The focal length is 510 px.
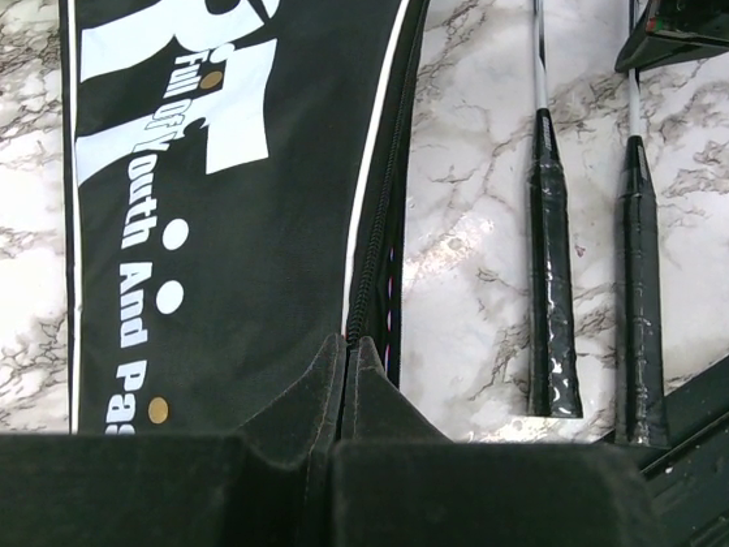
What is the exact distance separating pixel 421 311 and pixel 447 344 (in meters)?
0.03

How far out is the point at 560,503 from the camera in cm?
3.1

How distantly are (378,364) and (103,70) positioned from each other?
8.90 inches

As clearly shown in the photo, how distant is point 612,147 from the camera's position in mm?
364

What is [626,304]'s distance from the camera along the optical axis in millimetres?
324

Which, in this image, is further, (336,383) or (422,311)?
(422,311)

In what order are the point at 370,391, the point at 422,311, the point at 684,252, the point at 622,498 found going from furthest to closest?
1. the point at 684,252
2. the point at 422,311
3. the point at 370,391
4. the point at 622,498

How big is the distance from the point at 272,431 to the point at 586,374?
0.29 m

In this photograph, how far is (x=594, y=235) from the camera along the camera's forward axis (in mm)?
346

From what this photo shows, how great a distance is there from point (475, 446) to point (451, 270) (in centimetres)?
30.1

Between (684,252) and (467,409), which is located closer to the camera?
(467,409)

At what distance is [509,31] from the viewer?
0.38 meters

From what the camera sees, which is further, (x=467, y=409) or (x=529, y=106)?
(x=529, y=106)

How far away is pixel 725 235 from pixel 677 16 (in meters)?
0.16

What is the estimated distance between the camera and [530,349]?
32.1 centimetres

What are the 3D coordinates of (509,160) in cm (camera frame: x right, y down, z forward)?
(10.1, -7.8, 35.4)

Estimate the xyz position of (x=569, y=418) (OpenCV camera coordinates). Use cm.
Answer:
(11.8, 8.3, 28.8)

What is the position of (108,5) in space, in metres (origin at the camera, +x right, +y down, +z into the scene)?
(-0.129, -0.135, 0.260)

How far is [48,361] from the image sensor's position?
0.30 meters

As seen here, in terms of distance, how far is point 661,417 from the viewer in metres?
0.30

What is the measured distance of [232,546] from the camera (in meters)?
0.04

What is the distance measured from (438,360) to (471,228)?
9.1 centimetres

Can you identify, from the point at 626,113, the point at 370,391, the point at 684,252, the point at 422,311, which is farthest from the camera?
the point at 626,113
